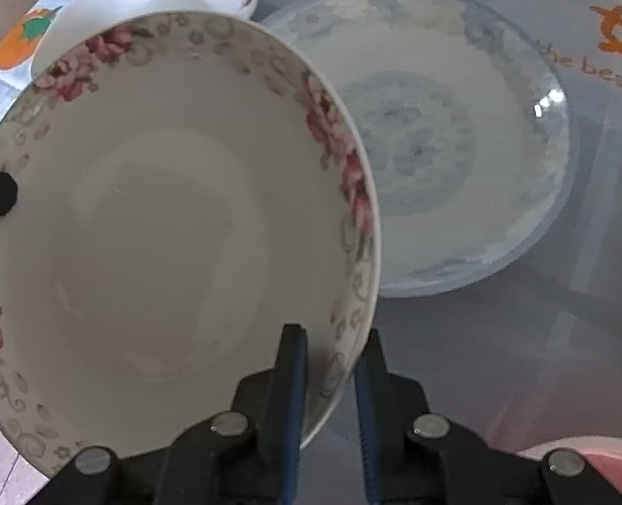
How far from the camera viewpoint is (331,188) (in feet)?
0.444

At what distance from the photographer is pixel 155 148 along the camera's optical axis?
0.545ft

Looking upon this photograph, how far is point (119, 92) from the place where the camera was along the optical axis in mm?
164

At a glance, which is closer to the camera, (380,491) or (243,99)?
(380,491)

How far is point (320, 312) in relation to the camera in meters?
0.133

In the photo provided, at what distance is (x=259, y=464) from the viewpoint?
7.4 centimetres

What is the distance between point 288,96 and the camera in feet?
0.466

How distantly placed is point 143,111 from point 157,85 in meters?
0.012

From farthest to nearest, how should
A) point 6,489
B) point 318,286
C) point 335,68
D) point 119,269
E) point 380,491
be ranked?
point 6,489 > point 335,68 > point 119,269 > point 318,286 > point 380,491

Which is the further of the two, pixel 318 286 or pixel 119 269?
pixel 119 269

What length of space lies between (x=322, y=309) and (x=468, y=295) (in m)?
0.087

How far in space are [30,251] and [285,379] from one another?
0.138m

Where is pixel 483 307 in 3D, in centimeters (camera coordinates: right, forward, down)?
(7.6, 18.5, 2.5)

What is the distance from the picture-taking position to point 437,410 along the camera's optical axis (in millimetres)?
175

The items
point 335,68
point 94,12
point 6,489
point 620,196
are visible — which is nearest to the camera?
point 620,196

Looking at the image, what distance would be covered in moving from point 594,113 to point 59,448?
303mm

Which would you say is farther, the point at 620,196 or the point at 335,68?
the point at 335,68

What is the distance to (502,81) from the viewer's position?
0.671 ft

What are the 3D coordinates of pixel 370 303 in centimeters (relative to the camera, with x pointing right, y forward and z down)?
(1.5, 11.0, 1.3)

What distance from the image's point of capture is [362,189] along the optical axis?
119mm

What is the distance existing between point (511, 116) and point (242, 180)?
139 millimetres

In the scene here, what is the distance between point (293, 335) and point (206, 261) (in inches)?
2.18

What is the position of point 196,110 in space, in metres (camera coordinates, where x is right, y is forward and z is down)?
(-0.044, 0.161, -0.054)
